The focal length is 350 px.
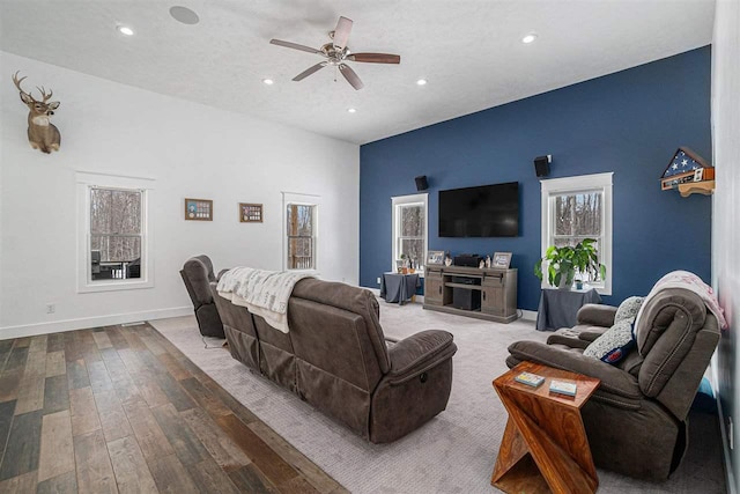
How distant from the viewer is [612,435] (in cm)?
180

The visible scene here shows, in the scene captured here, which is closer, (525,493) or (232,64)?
(525,493)

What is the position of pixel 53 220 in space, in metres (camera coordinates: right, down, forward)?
(-4.23, -0.36, 4.64)

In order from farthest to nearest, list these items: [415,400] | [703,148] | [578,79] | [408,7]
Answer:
[578,79], [703,148], [408,7], [415,400]

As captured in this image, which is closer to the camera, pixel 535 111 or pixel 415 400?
pixel 415 400

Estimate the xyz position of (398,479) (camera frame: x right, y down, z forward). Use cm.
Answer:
(15, 123, 184)

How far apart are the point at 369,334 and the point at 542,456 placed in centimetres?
99

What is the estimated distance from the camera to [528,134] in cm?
550

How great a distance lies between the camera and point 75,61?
4531mm

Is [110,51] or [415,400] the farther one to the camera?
[110,51]

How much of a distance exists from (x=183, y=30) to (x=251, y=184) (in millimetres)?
2985

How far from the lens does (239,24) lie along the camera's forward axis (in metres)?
3.70

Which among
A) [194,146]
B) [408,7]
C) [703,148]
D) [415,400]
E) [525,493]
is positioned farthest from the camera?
[194,146]

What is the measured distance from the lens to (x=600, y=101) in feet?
15.7

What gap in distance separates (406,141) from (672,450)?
6596mm

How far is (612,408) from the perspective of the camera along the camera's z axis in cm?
178

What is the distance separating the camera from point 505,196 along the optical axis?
18.8 feet

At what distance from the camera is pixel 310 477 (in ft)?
6.07

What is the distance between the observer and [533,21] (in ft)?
11.7

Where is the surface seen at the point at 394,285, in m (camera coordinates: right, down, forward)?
(0.49, 0.76, 6.89)

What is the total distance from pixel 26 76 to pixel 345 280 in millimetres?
6115

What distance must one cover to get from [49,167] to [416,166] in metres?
5.87

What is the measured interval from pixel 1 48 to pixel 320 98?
13.0 ft
